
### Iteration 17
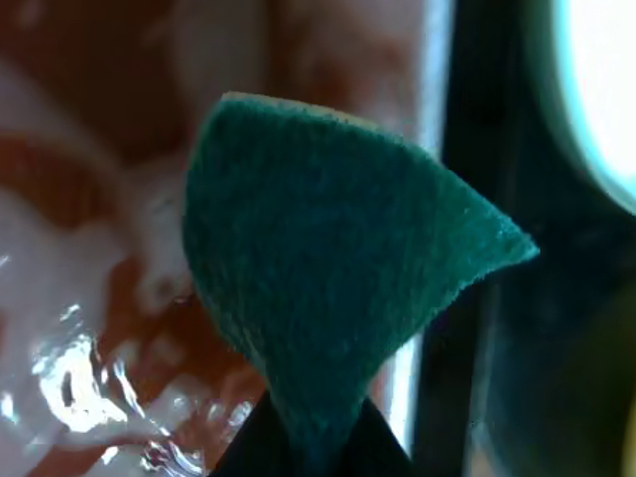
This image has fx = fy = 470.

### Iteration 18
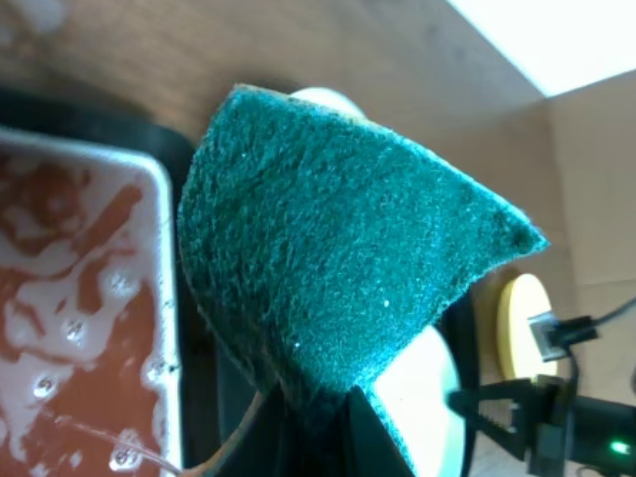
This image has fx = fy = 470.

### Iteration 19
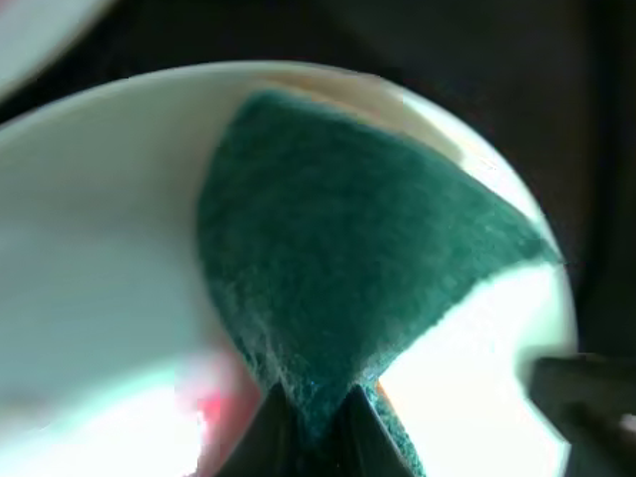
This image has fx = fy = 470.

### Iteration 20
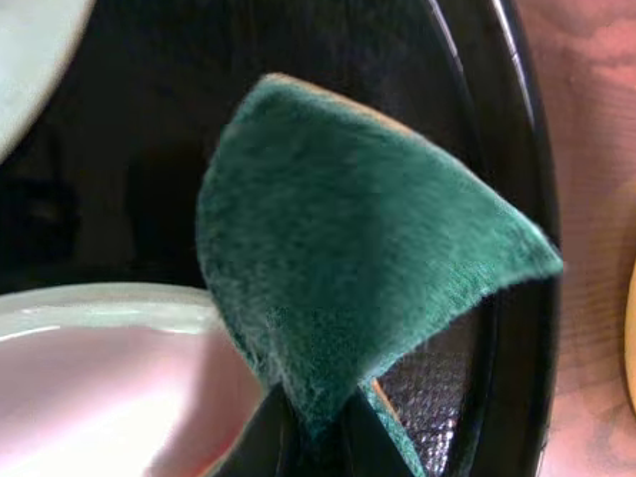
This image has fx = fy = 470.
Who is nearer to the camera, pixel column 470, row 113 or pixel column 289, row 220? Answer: pixel column 289, row 220
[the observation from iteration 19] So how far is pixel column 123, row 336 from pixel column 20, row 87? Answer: 2.0 inches
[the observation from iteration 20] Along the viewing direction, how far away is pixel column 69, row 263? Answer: 4.1 inches
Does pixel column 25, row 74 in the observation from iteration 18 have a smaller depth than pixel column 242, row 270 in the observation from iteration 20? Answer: no
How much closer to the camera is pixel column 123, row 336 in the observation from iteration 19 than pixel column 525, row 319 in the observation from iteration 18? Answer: 21.8 inches
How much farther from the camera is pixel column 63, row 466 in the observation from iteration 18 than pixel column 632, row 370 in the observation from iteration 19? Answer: 3.4 inches
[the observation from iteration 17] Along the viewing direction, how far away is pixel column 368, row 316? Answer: 3.0 inches
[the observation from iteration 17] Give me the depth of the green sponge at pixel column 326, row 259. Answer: 3.0 inches
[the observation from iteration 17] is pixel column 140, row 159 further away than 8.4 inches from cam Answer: no
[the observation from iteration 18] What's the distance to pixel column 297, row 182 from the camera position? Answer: 3.6 inches
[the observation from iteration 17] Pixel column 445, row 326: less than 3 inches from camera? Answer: no
